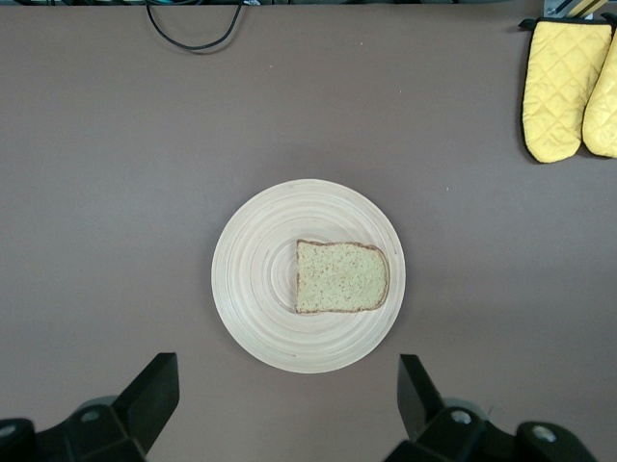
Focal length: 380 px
Are my fingertips within 20cm of the pale slice at column 341, row 274?
No.
Check the distance from my fingertips to the plate at column 254, row 264.
44cm.
